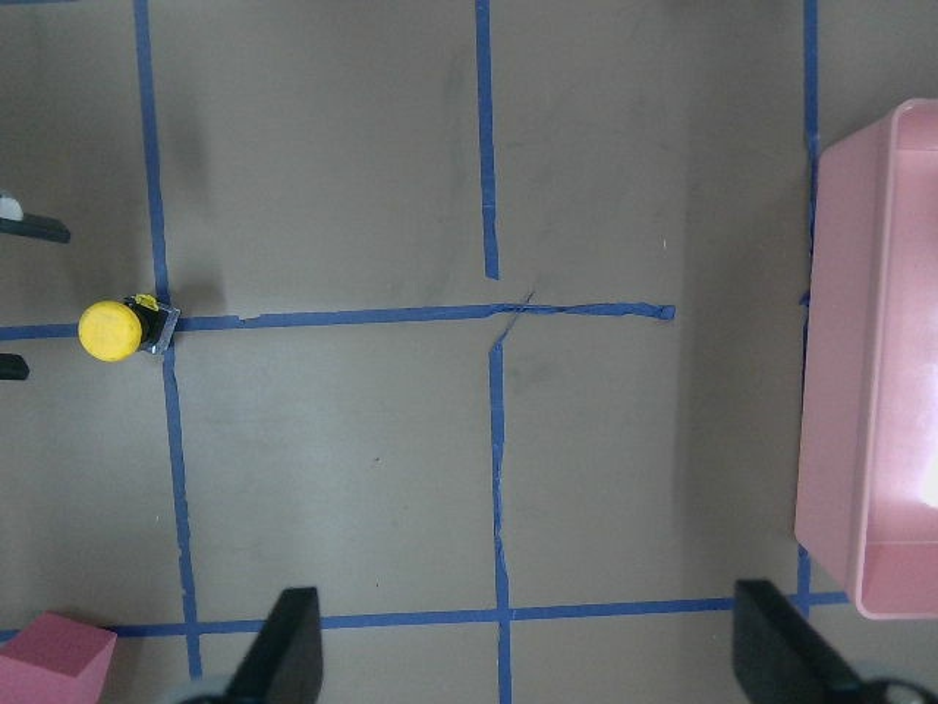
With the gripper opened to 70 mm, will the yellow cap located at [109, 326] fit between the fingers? yes
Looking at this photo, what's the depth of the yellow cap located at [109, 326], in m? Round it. 0.42
